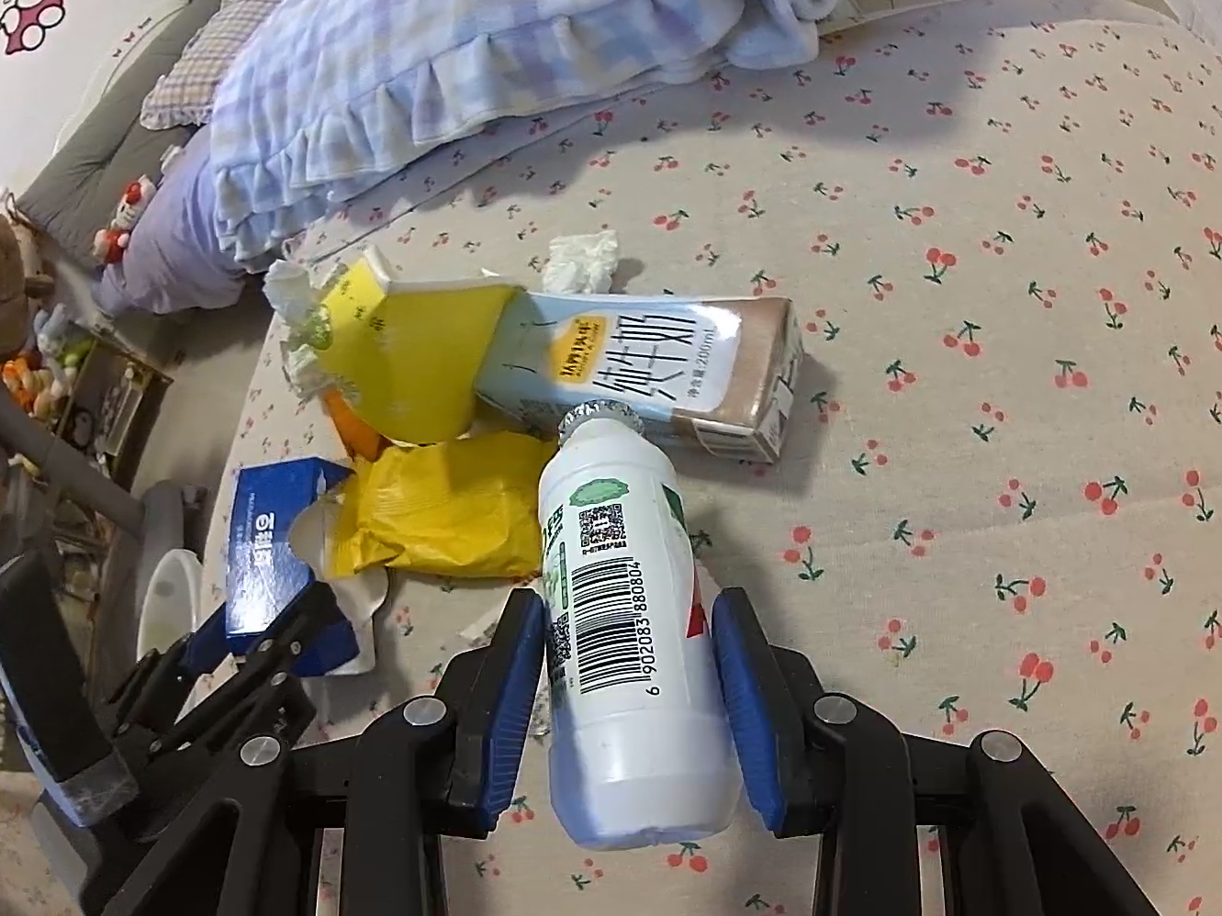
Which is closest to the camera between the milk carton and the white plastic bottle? The white plastic bottle
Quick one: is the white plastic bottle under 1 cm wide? No
